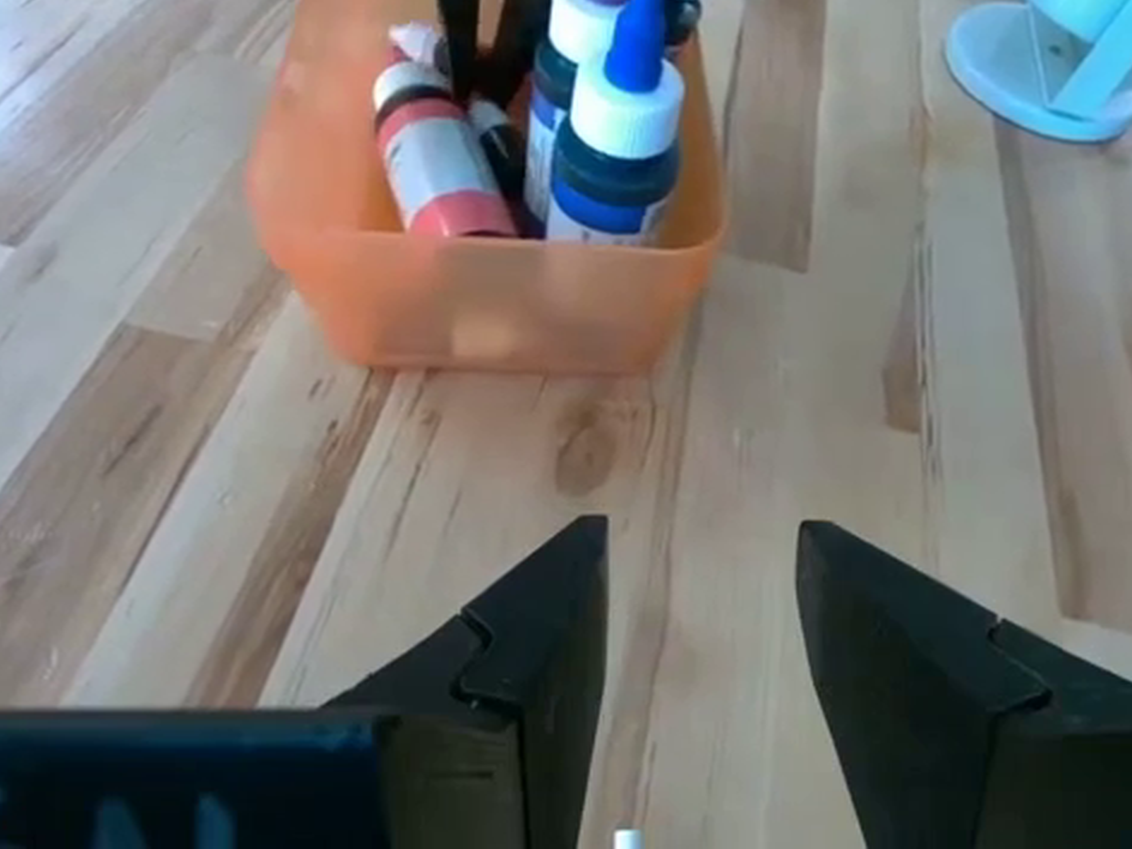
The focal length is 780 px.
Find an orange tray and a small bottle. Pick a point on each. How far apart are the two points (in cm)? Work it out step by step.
Orange tray: at (425, 300), depth ≈ 21.4 cm
Small bottle: at (452, 202), depth ≈ 22.8 cm
Gap across the image ≈ 3.2 cm
Depth gap = 22.8 − 21.4 = 1.4 cm
Distance = √(gap across the image² + depth gap²) = √(3.2² + 1.4²) = 3.5 cm
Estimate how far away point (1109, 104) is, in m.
0.381
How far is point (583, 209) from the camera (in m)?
0.221
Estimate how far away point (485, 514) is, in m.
0.229
